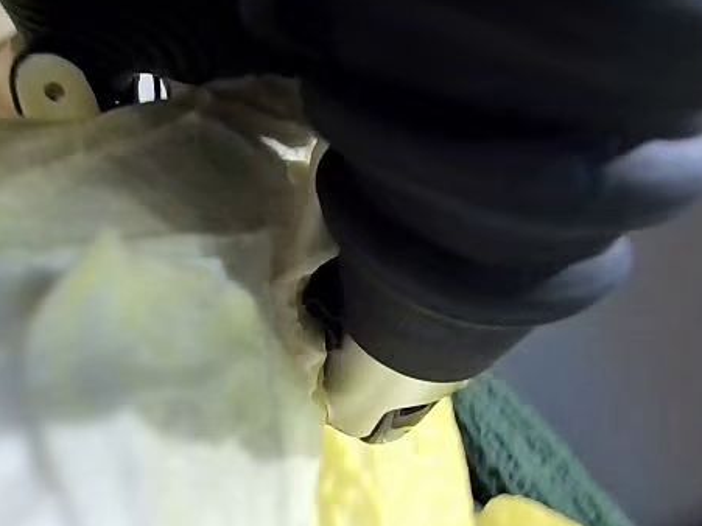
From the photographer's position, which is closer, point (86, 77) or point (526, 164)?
point (526, 164)

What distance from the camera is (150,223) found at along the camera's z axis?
128mm

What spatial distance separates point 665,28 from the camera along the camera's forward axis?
0.157 ft

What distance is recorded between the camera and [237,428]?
11.3cm

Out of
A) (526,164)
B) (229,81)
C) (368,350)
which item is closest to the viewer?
(526,164)

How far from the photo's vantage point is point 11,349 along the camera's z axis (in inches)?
4.38

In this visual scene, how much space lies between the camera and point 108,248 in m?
0.126

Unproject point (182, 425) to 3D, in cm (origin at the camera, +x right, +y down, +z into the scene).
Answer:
(-4.2, 4.1, 11.2)

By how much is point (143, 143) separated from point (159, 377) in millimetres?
63

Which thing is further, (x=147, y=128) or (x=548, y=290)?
(x=147, y=128)

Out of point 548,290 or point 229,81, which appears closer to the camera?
point 548,290

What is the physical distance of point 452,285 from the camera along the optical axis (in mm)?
63

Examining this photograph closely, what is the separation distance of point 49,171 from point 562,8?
0.128 metres

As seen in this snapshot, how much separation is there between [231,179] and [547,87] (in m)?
0.091

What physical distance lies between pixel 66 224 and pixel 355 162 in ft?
0.335

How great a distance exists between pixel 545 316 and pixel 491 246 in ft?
0.062

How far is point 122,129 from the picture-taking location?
0.389ft

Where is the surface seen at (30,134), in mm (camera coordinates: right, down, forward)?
(-84, -34, 119)

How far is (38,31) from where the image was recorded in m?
0.083

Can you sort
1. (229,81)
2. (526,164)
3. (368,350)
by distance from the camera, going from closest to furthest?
(526,164), (368,350), (229,81)

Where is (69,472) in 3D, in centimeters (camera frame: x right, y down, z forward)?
(-6.6, 4.9, 10.2)

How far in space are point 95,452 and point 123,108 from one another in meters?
0.083

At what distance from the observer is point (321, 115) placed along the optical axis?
0.205ft
